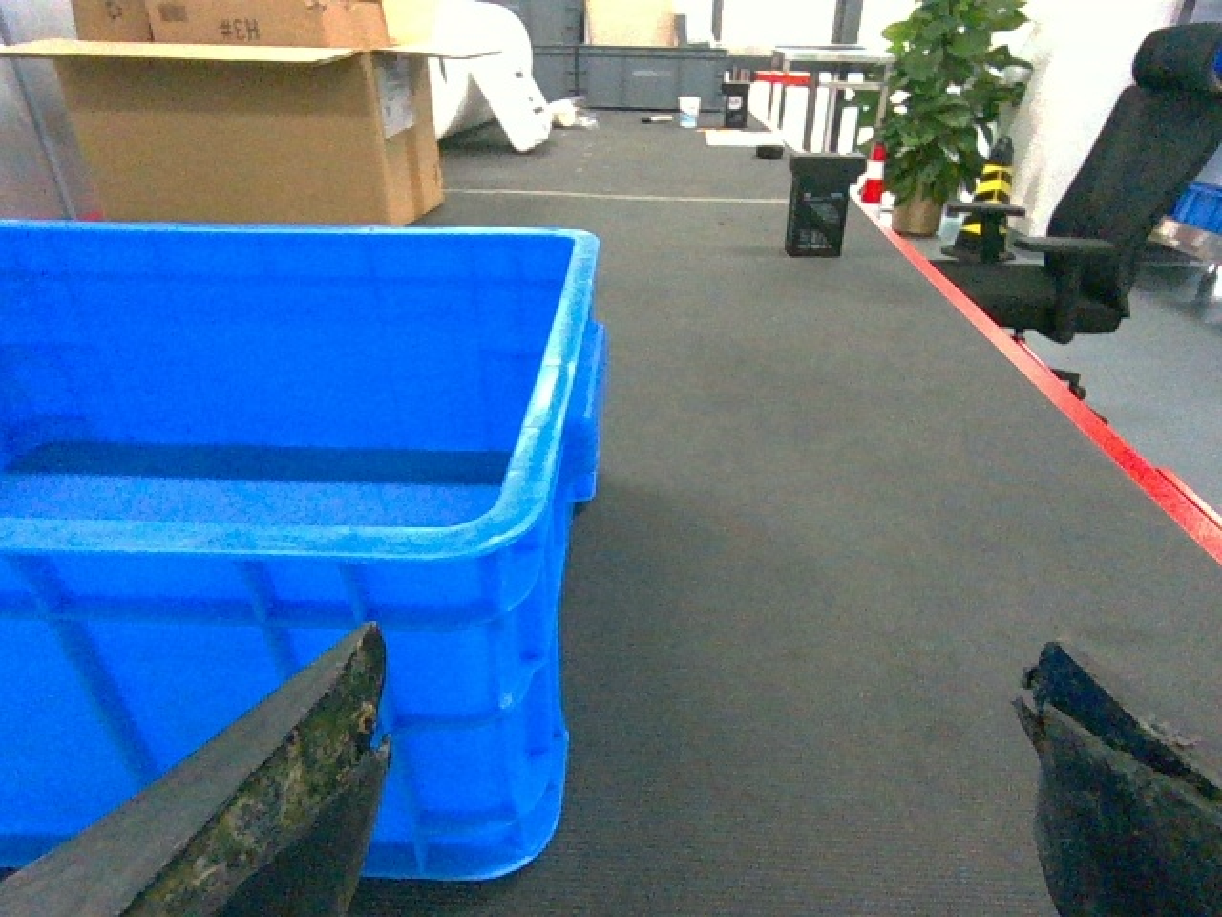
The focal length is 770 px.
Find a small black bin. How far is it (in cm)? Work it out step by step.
Position in the image: (823, 201)
Edges: (821, 256), (827, 155)
Apparent span = sqrt((827 - 821)^2 + (256 - 155)^2) = 101 px
Real span: about 13.3 cm
Depth = focal length * real span / apparent span = 770 * 13.3 / 101 = 101.4 cm
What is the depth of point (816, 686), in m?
0.385
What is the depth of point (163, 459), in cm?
54.2
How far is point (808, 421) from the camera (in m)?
0.652
